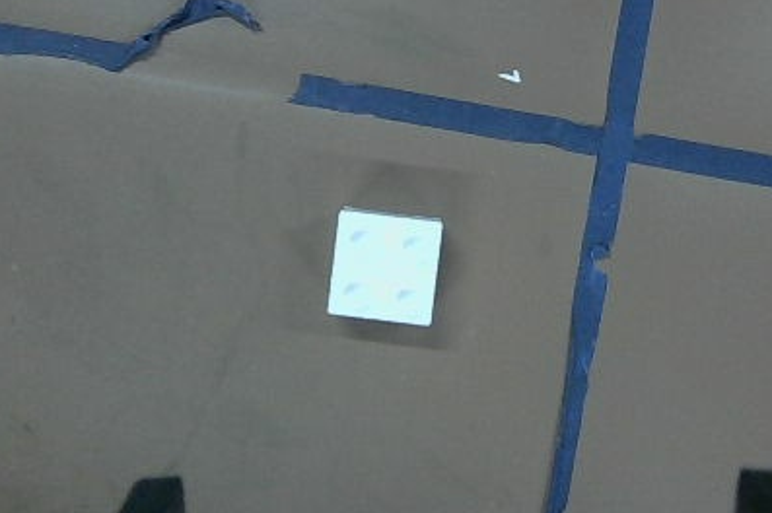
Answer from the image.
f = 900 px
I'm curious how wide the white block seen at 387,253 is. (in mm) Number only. 32
